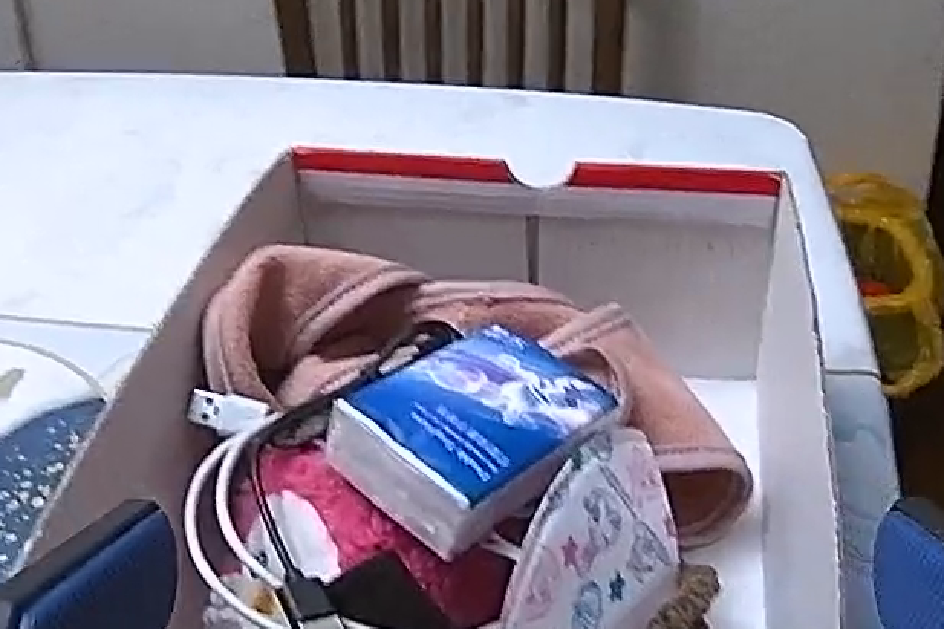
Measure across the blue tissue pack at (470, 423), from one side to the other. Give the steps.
Actual size ~ 5.5 cm
Edges: (414, 360), (536, 498)
Size in pixels = sqrt((536 - 414)**2 + (498 - 360)**2) = 184 px
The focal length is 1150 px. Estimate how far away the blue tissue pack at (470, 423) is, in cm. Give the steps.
Depth = focal length * actual size / size in pixels = 1150 * 5.5 / 184 = 34.4 cm
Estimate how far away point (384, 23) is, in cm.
137.6
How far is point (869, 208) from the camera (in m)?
1.492
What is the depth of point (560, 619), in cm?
30.0
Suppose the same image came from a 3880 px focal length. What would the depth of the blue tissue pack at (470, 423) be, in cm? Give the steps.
Depth = focal length * actual size / size in pixels = 3880 * 5.5 / 184 = 116.0 cm
